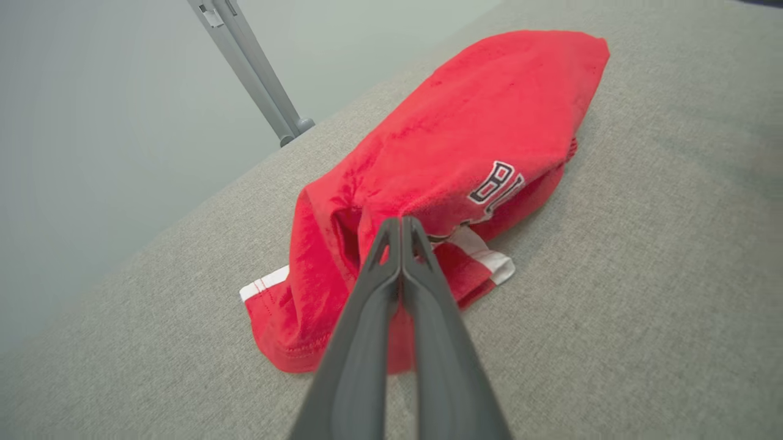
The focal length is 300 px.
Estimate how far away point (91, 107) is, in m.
0.44
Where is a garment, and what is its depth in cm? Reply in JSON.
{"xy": [460, 159], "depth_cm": 14.4}
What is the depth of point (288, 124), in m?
0.66
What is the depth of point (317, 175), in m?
0.29
